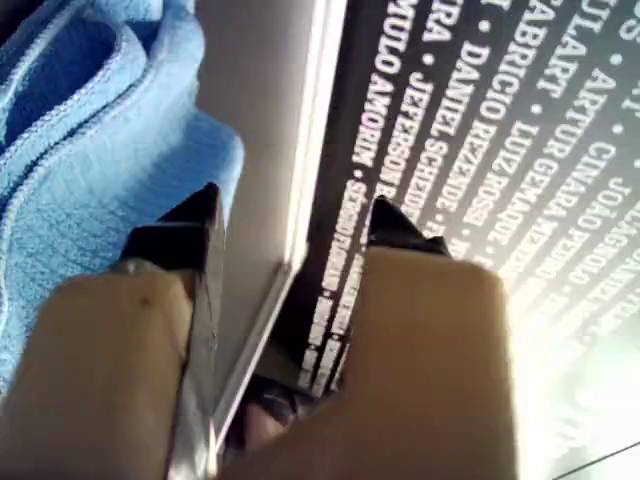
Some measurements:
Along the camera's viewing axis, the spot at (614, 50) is 507 millimetres out.
